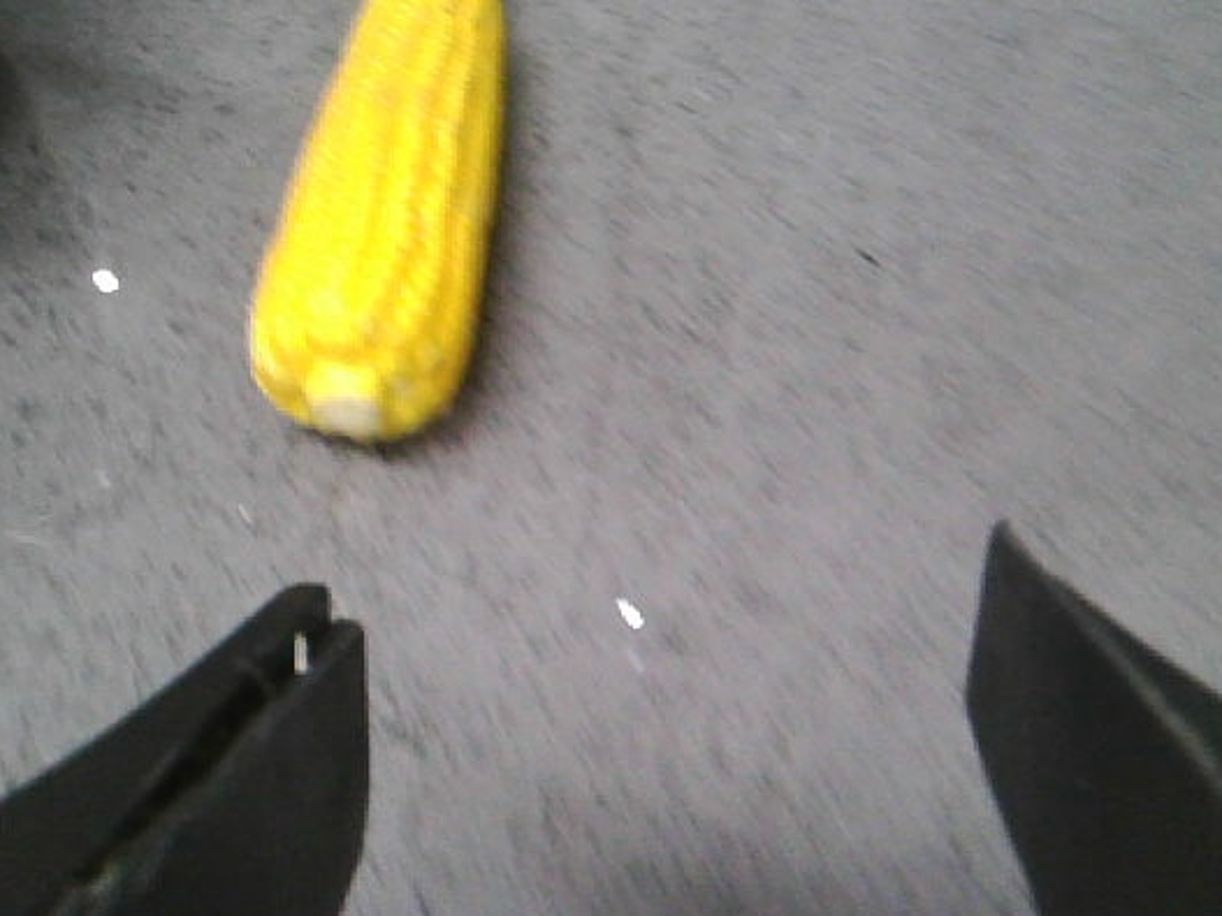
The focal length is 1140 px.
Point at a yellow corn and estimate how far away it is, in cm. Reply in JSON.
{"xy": [365, 302], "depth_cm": 25.3}
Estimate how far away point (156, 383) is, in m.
0.288
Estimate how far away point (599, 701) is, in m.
0.253
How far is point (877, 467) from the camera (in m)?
0.298
